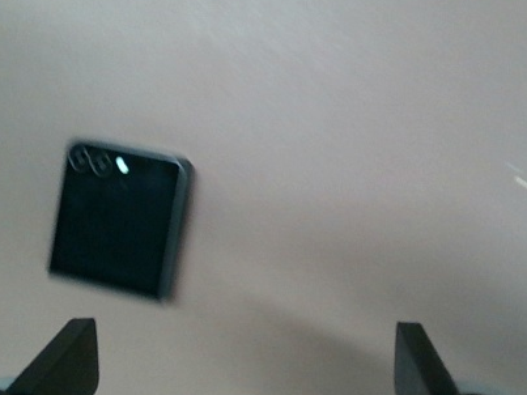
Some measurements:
### Required end-effector translation to the black flip phone?
Left by 8.3 cm, then up by 0.7 cm, then forward by 12.9 cm.

